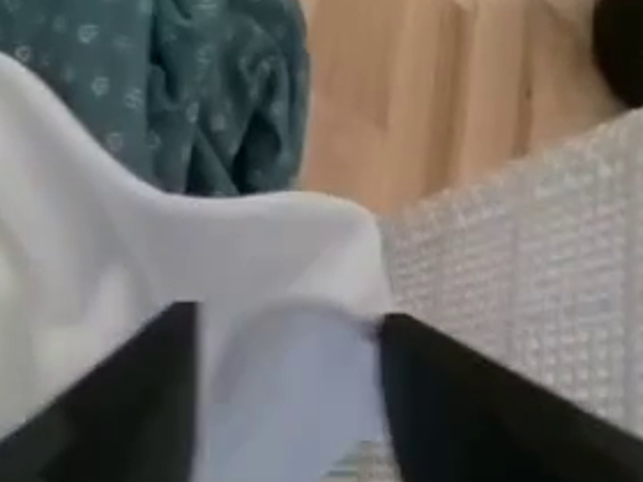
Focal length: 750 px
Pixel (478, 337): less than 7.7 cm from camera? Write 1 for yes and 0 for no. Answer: 0
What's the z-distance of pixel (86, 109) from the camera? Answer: 12.8 cm
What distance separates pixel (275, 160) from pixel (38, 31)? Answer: 5.7 cm
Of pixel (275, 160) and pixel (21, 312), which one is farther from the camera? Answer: pixel (275, 160)
